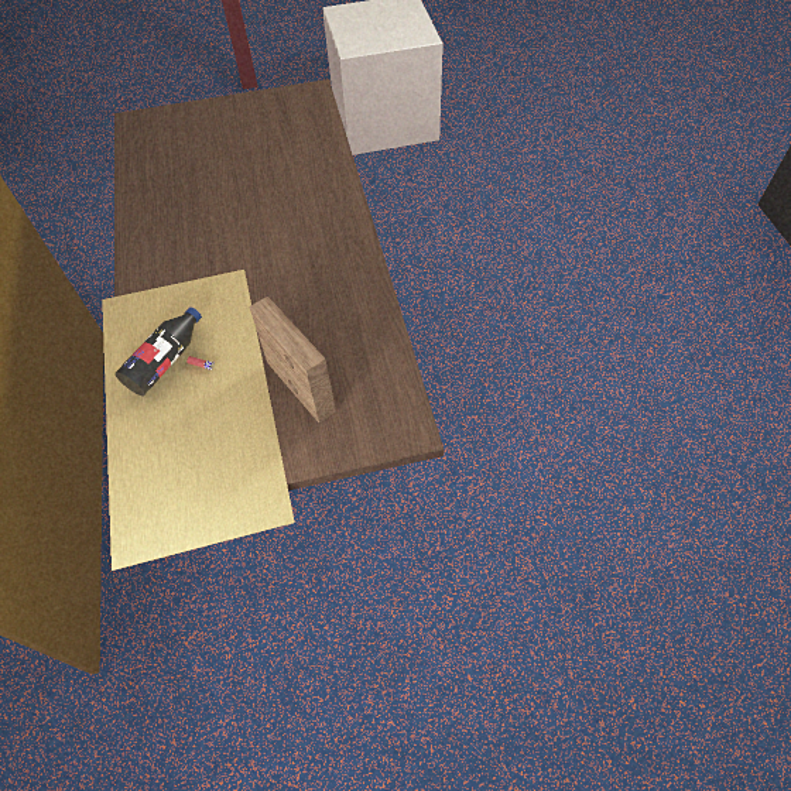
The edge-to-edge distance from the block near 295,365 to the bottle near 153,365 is 148 millimetres.
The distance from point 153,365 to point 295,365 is 296 millimetres.
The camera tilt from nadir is 33°.
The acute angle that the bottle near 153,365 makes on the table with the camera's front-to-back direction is 31°.
